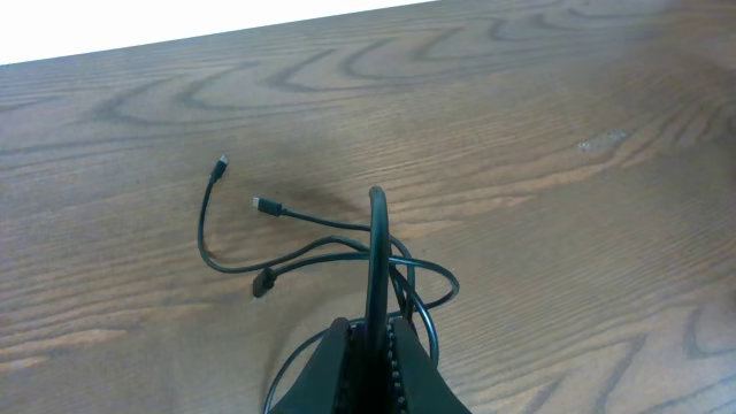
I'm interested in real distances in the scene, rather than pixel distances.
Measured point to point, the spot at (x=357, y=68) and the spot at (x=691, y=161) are 47.3 cm apart.
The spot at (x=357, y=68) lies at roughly 49.6 cm from the camera.
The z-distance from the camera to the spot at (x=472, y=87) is 50.8 cm.
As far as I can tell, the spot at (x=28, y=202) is 36.3 cm from the camera.
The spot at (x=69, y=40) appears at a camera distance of 43.1 cm.
